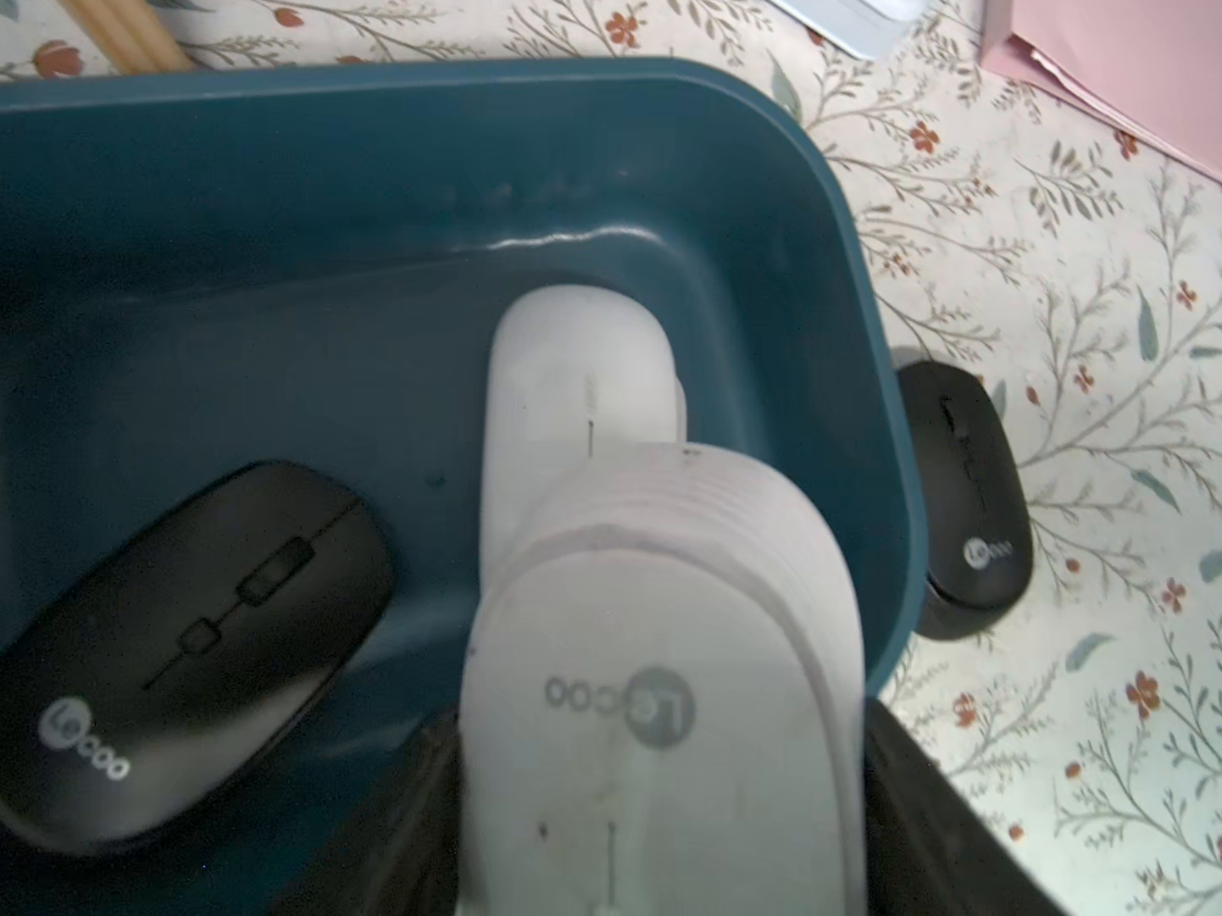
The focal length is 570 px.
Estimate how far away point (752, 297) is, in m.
0.186
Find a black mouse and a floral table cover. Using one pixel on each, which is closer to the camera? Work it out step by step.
Black mouse: at (170, 667), depth ≈ 12.8 cm
Floral table cover: at (1193, 730), depth ≈ 25.5 cm
Compare the depths: 12.8 < 25.5
Closer to the camera: black mouse
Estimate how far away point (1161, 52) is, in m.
0.287
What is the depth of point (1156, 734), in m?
0.249
